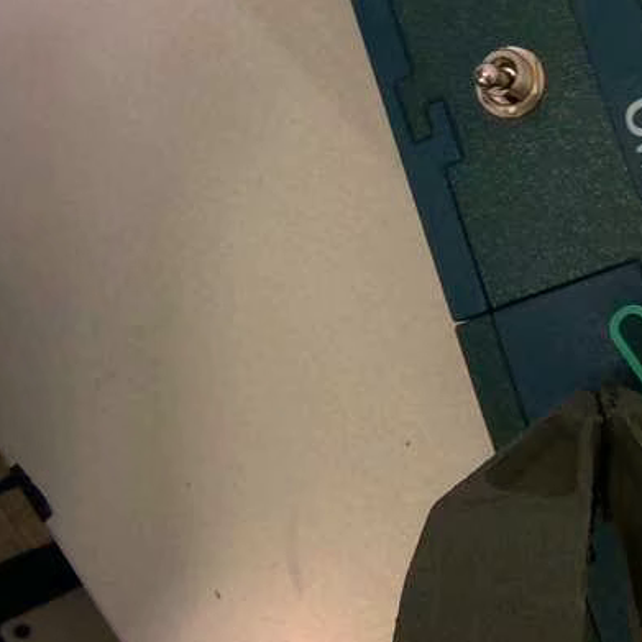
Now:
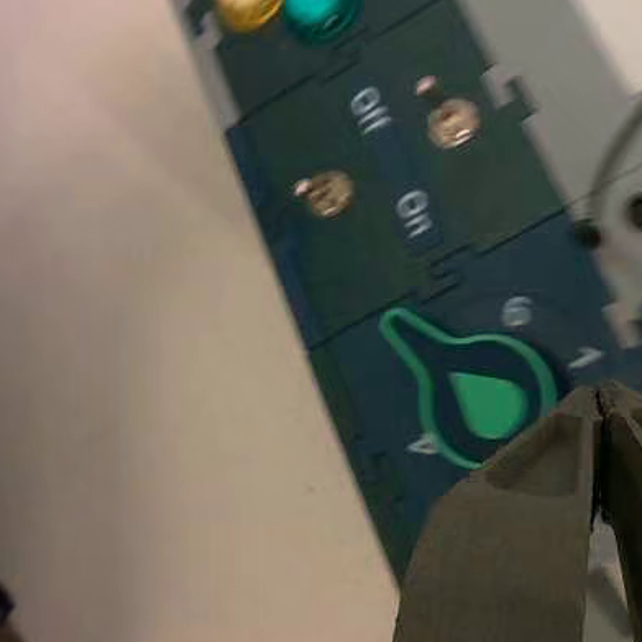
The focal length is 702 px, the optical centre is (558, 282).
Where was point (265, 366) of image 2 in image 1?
[363, 291]
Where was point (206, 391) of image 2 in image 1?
[283, 311]
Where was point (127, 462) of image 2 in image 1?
[180, 383]
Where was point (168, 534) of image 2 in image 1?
[230, 481]
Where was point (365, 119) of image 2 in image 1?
out of view
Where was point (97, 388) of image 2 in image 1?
[143, 283]
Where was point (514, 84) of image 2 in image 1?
out of view
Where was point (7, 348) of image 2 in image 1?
[29, 213]
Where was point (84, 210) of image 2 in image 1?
[125, 40]
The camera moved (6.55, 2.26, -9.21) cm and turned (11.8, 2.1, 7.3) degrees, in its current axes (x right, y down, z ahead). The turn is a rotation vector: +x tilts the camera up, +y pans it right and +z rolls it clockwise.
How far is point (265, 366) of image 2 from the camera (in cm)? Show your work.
Same point in image 1: (363, 291)
Lens distortion: small
With the camera's turn undone = (363, 291) rotated by (-11.8, -2.1, -7.3) degrees = (341, 466)
Disparity in y = 466 - 366 = 100 px
Pixels from centre = 466 - 282 = 184 px
Depth = (focal length × move down - pixels from centre × move ahead) / disparity = (702 × 2.26 - 184 × (-9.21)) / 100 = (1586.52 - (-1694.64)) / 100 = 3281.16 / 100 = 32.8 cm
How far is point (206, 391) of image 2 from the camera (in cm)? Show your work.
Same point in image 1: (283, 311)
Lens distortion: small
With the camera's turn undone = (283, 311) rotated by (-11.8, -2.1, -7.3) degrees = (258, 499)
Disparity in y = 499 - 391 = 108 px
Pixels from centre = 499 - 282 = 217 px
Depth = (focal length × move down - pixels from centre × move ahead) / disparity = (702 × 2.26 - 217 × (-9.21)) / 108 = (1586.52 - (-1998.57)) / 108 = 3585.09 / 108 = 33.2 cm
